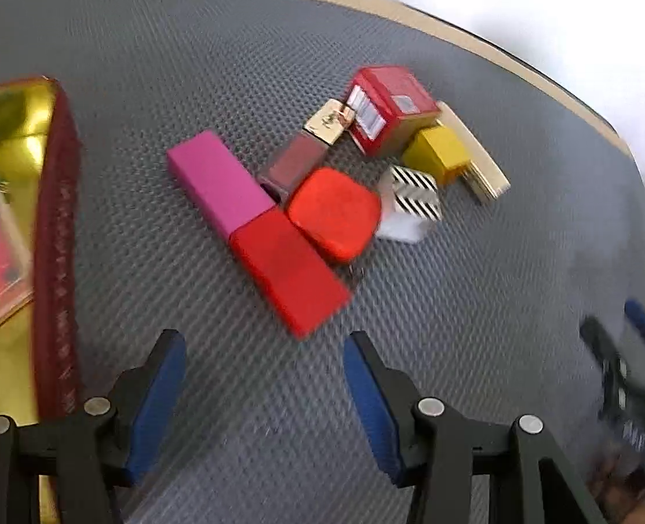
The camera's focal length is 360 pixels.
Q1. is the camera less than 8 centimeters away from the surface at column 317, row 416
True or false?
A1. false

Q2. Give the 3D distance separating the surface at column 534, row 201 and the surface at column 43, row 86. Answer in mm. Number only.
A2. 373

